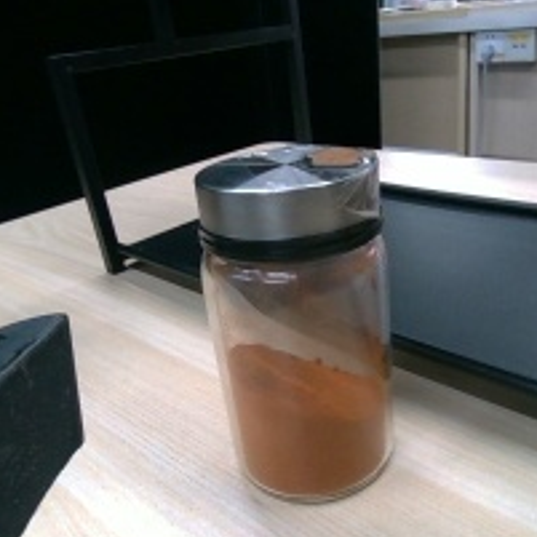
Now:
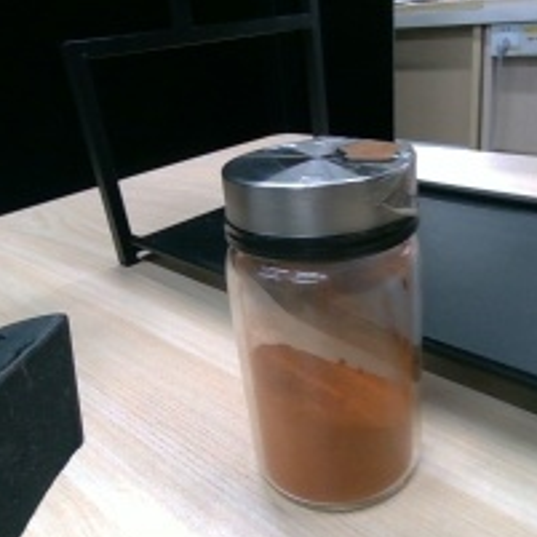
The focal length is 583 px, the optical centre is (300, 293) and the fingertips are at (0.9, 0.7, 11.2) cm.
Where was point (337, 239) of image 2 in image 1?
[303, 240]
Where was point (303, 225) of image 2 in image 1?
[270, 228]
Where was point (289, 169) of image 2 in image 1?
[259, 176]
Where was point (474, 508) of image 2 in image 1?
[443, 498]
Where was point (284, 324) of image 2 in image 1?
[259, 324]
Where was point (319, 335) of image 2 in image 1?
[292, 334]
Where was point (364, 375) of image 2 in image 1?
[338, 372]
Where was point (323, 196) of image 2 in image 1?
[288, 200]
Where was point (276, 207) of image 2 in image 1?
[245, 211]
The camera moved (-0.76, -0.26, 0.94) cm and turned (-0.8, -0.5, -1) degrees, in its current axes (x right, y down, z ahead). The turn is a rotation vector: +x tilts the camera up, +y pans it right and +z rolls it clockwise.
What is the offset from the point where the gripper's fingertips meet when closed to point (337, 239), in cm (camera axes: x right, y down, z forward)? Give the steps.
Match in image 1: (303, 240)
Lens distortion: small
Without the rotation = (303, 240) rotated by (0.8, 0.5, 1) degrees = (309, 232)
Shift in x = 309 - 337 = -28 px
Pixels from centre = 309 - 300 = 9 px
Depth = (focal length · move right - pixels from centre · move ahead) / shift = (583 · (-0.76) - 9 · 0.94) / (-28) = (-443.08 - 8.46) / (-28) = -451.54 / (-28) = 16.1 cm
Right of the camera = (x - centre x) · depth / focal length = (337 - 300) · 16.1 / 583 = 1.0 cm
Down from the camera = (y - centre y) · depth / focal length = (239 - 293) · 16.1 / 583 = -1.5 cm
Offset = (right, down, depth) - fingertips = (1.0, -1.5, 16.1) - (0.9, 0.7, 11.2) = (0.1, -2.2, 4.9) cm
Would closing now pinch that exact spot? no
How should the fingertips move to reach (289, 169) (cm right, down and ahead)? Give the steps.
Match in image 1: (259, 176)
Lens distortion: small
Without the rotation = (259, 176) rotated by (0.8, 0.5, 1) degrees = (266, 167)
Shift in x = 266 - 289 = -23 px
Pixels from centre = 266 - 300 = -34 px
Depth = (focal length · move right - pixels from centre · move ahead) / shift = (583 · (-0.76) - (-34) · 0.94) / (-23) = (-443.08 - (-31.96)) / (-23) = -411.12 / (-23) = 17.9 cm
Right of the camera = (x - centre x) · depth / focal length = (289 - 300) · 17.9 / 583 = -0.3 cm
Down from the camera = (y - centre y) · depth / focal length = (169 - 293) · 17.9 / 583 = -3.8 cm
Offset = (right, down, depth) - fingertips = (-0.3, -3.8, 17.9) - (0.9, 0.7, 11.2) = (-1.2, -4.5, 6.7) cm
Would closing now pinch that exact spot? no
